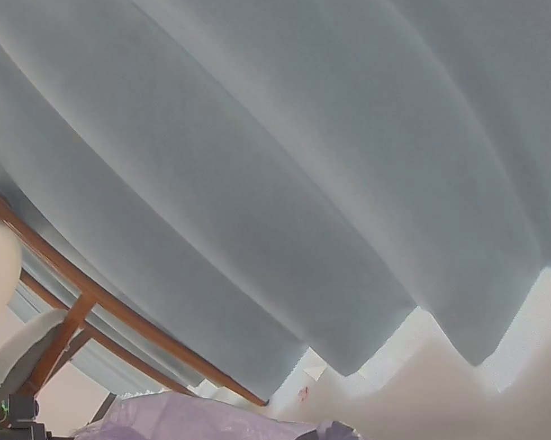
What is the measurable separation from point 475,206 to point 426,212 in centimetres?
4.8

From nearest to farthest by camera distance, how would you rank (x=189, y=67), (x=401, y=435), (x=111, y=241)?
(x=401, y=435) < (x=189, y=67) < (x=111, y=241)

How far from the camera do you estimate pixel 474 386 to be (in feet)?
0.700

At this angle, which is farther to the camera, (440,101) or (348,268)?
(348,268)

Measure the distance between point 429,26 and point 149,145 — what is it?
280 mm

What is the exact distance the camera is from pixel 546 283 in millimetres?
218

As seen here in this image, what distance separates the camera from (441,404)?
22.9 centimetres

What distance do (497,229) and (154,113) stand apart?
0.353 meters

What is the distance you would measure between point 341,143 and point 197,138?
193 mm

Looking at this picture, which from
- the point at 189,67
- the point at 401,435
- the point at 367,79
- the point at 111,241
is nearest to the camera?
the point at 367,79

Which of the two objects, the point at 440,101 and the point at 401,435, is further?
the point at 401,435

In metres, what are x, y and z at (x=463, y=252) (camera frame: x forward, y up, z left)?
(0.189, -0.020, -0.139)

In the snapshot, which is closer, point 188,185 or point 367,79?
point 367,79

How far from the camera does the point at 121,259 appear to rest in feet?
1.450

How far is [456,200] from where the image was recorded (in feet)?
0.616

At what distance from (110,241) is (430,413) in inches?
19.71

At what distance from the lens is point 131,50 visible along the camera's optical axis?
0.312 metres

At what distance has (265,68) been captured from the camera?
172mm

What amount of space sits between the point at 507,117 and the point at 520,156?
0.037m

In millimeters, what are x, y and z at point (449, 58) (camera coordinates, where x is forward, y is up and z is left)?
(182, 126, -119)

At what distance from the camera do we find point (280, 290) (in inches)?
13.05

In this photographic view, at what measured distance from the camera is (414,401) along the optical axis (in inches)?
10.19

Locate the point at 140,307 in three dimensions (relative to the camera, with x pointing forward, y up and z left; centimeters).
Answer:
(45.2, -13.4, 22.6)
